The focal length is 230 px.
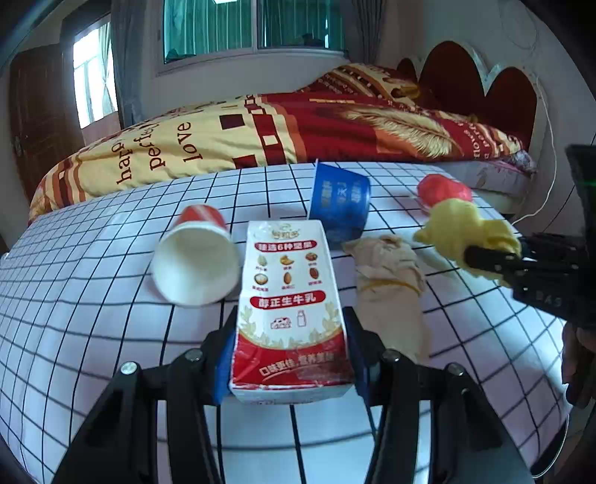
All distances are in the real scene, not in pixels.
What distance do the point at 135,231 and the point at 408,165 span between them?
52.3 cm

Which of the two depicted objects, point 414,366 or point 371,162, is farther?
point 371,162

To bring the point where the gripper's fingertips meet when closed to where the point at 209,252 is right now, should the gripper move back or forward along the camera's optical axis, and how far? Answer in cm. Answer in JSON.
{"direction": "forward", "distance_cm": 3.6}

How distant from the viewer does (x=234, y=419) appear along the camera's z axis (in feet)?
0.35

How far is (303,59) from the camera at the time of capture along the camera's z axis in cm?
131.8

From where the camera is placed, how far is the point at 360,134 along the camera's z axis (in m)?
0.41

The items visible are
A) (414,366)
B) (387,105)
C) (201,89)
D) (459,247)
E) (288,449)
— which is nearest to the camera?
(414,366)

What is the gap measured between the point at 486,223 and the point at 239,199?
29.8 centimetres

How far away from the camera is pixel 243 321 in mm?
102

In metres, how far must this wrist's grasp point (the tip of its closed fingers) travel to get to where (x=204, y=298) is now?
0.08

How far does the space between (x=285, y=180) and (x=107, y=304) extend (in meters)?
0.30

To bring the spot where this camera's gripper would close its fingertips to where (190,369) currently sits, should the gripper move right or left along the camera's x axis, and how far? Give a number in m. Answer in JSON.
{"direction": "left", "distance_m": 0.035}

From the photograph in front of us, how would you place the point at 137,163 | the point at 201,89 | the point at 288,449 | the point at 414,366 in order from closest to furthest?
the point at 414,366
the point at 288,449
the point at 137,163
the point at 201,89

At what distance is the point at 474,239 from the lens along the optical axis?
14.4cm

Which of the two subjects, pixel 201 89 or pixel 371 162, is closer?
pixel 371 162

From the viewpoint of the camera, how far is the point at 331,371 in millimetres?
86

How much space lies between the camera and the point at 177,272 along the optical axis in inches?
6.57

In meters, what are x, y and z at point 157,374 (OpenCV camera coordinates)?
(-0.051, 0.046, 0.067)

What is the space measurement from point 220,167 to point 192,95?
1.61 meters

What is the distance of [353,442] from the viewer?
0.310ft

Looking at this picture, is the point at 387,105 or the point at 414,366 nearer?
the point at 414,366

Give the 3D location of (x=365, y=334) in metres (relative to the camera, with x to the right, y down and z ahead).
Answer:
(0.032, 0.035, 0.090)

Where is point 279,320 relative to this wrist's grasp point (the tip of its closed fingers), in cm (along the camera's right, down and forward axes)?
(-0.5, -0.4, -2.8)

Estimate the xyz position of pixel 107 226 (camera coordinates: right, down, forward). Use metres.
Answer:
(-0.294, -0.044, 0.276)

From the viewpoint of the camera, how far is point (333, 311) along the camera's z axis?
106 millimetres

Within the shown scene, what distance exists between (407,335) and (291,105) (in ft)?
1.71

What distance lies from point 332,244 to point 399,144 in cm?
35.9
